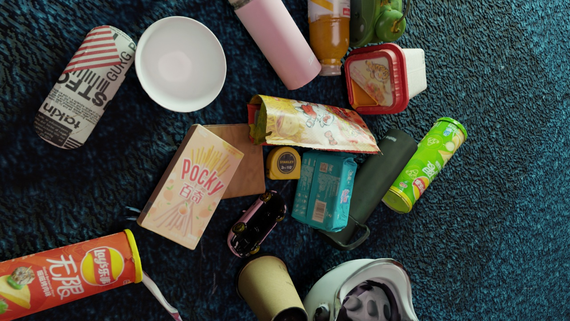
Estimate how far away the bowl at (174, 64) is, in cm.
54.2
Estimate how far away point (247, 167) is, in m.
0.620
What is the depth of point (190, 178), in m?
0.560
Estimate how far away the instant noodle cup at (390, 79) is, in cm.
72.2
